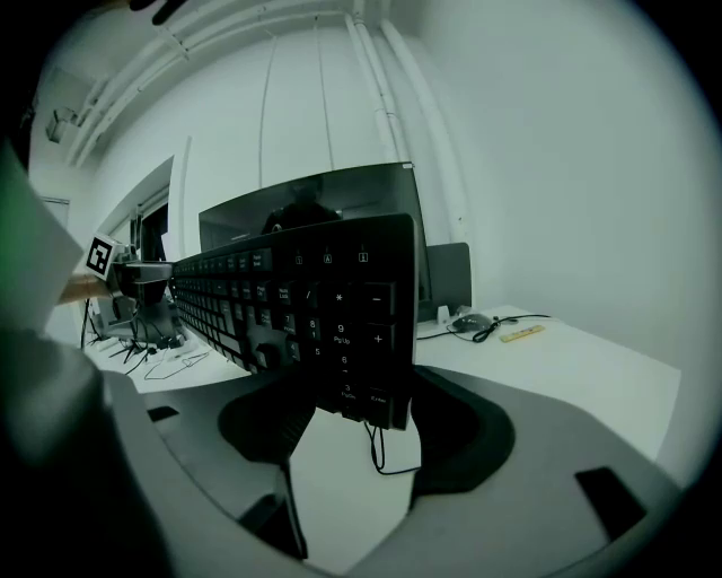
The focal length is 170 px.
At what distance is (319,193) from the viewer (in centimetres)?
37.7

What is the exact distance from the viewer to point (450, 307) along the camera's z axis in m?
0.53

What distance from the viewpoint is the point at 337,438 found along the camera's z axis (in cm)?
17.2

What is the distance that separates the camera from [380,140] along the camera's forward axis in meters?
0.52

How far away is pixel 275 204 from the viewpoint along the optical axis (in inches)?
14.95

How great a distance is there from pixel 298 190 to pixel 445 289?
0.51 metres

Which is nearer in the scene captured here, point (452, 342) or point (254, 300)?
point (254, 300)

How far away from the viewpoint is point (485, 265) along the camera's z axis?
56.7 centimetres

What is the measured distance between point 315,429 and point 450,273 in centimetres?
52.7

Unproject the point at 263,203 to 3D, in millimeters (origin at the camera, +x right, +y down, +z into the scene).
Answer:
(-251, -206, 379)

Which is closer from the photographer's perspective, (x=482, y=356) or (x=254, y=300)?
(x=254, y=300)

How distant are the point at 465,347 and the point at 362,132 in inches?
34.02

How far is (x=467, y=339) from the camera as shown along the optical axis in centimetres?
39.8

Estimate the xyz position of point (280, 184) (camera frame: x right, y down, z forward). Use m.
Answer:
(-0.206, -0.252, 0.374)

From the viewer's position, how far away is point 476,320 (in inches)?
16.90

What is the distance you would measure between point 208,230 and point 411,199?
22.32 inches

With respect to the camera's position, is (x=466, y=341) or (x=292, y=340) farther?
(x=466, y=341)
